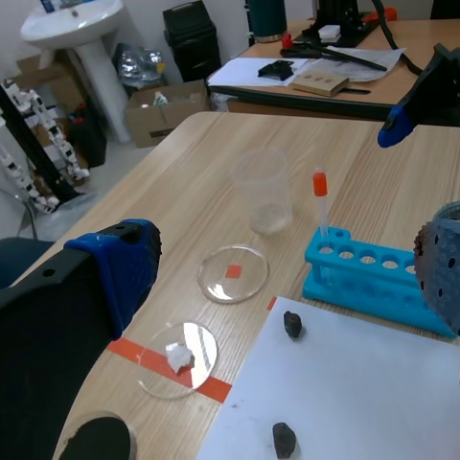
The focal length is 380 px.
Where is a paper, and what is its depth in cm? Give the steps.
Location: (362, 390)
Endpoints: (237, 379), (459, 379)
Span in the image = 459 - 237 = 222 px
Physical span ≈ 21.1 cm
Distance = focal length * physical span / span in the image = 380 * 21.1 / 222 = 36.1 cm
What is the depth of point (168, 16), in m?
2.282
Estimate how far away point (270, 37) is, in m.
1.071
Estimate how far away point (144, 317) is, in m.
0.462
